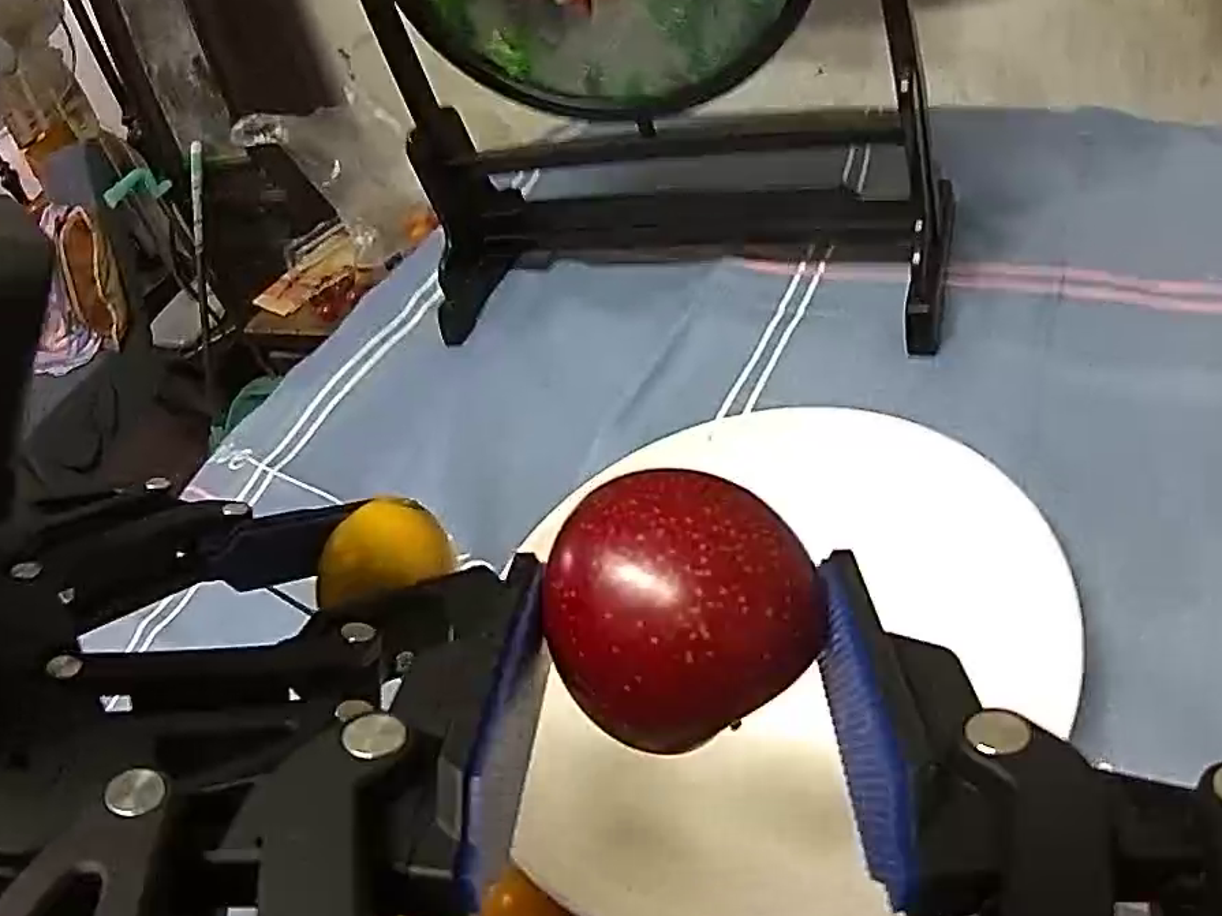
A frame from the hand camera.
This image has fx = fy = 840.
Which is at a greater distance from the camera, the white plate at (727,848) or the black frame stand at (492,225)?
The black frame stand
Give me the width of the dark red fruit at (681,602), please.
Approx. 3.6 cm
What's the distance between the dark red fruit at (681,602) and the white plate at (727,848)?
Approx. 24.0 cm
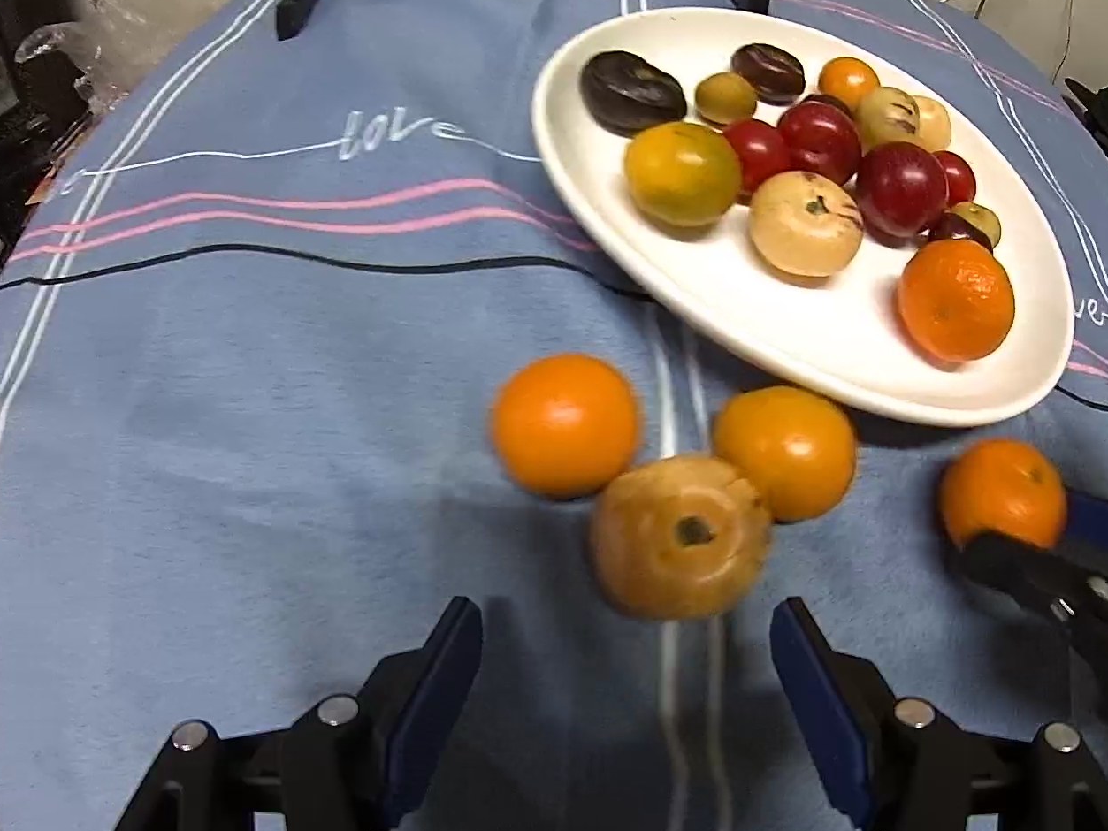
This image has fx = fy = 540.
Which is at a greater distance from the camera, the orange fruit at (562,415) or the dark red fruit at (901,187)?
The dark red fruit
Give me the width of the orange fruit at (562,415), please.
Approx. 3.8 cm
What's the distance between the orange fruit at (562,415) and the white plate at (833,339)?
Approx. 10.6 cm
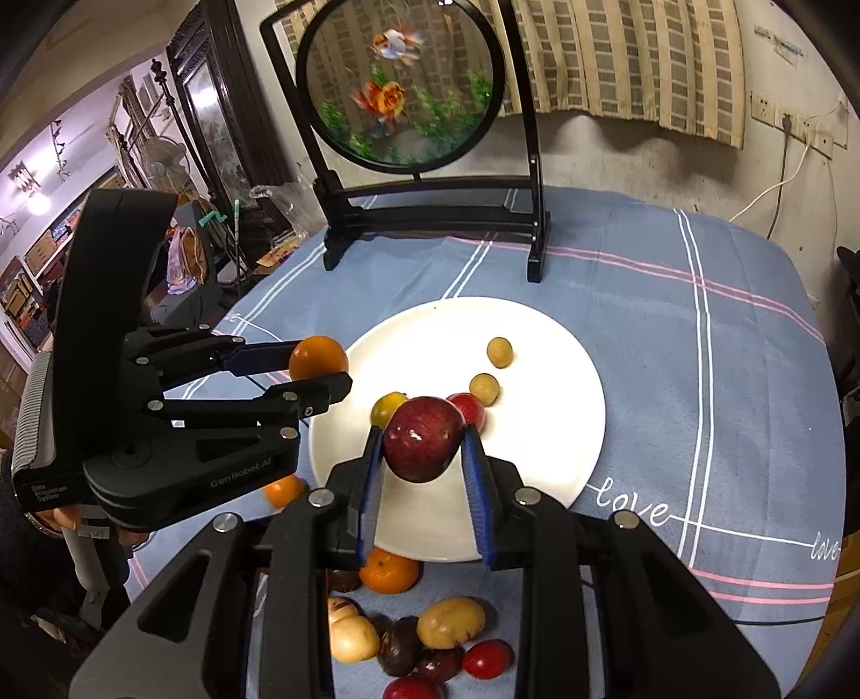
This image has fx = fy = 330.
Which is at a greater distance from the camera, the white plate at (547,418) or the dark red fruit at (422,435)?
The white plate
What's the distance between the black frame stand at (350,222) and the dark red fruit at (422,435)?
Approx. 52.3 cm
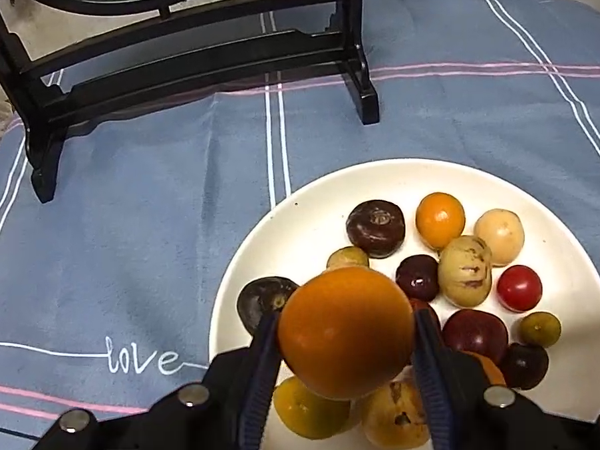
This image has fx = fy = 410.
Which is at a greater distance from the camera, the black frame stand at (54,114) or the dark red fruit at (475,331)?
The black frame stand
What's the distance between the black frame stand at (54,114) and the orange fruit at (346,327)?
Approx. 41.6 cm
